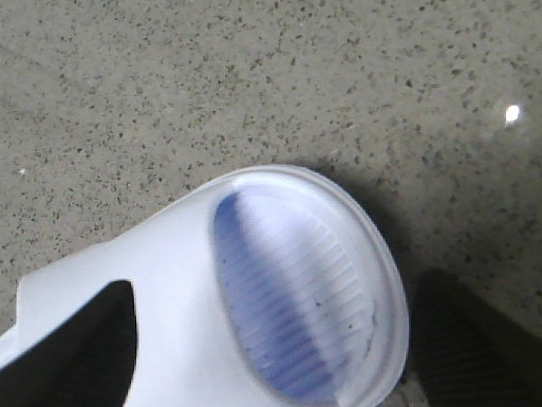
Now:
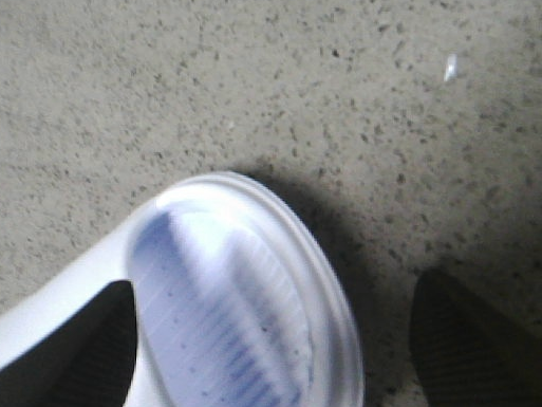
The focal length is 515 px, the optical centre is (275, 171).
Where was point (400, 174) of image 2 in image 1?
[453, 196]
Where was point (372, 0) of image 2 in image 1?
[450, 46]
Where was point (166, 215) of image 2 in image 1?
[237, 193]
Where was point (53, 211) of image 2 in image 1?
[101, 168]
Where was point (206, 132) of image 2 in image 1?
[272, 126]
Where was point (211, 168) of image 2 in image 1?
[273, 158]
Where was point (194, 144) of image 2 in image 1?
[259, 134]
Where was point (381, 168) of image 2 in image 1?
[436, 188]
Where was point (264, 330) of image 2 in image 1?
[318, 304]
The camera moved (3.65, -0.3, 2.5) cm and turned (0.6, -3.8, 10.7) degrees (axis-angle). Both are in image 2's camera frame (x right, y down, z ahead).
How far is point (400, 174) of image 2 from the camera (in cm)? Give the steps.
In image 1: (453, 196)
Lens distortion: small
Without the rotation = (453, 196) rotated by (-0.6, 3.8, -10.7) degrees = (494, 164)
Shift in x = 494 - 400 = 94 px
Pixels from centre = 494 - 275 = 219 px
Depth = (focal length * move right - pixels from centre * move ahead) / shift = (515 * 3.65 - 219 * 2.5) / 94 = (1879.75 - 547.5) / 94 = 1332.25 / 94 = 14.2 cm
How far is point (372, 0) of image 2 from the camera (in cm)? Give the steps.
In image 1: (450, 46)
Lens distortion: small
Without the rotation = (450, 46) rotated by (-0.6, 3.8, -10.7) degrees = (462, 15)
Shift in x = 462 - 372 = 90 px
Pixels from centre = 462 - 275 = 187 px
Depth = (focal length * move right - pixels from centre * move ahead) / shift = (515 * 3.65 - 187 * 2.5) / 90 = (1879.75 - 467.5) / 90 = 1412.25 / 90 = 15.7 cm
